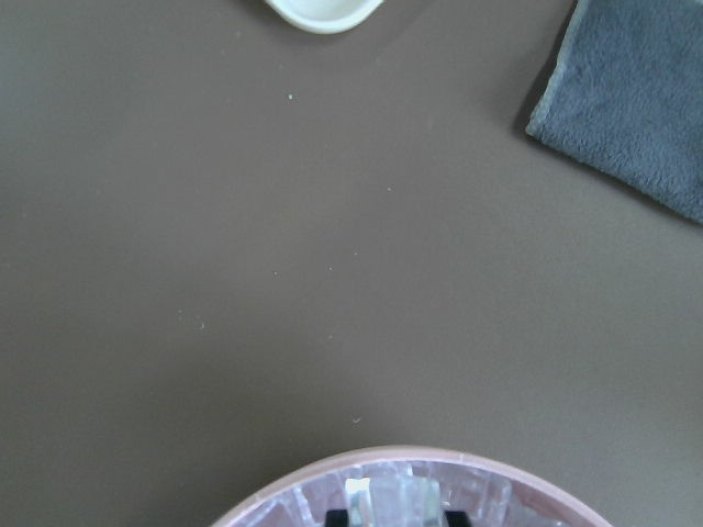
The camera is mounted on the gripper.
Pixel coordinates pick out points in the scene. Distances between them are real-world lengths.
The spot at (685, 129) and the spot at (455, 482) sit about 23 centimeters from each other.
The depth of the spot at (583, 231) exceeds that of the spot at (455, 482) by 10 centimeters.
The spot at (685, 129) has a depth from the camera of 27 centimeters.
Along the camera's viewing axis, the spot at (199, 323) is 27 centimeters out.
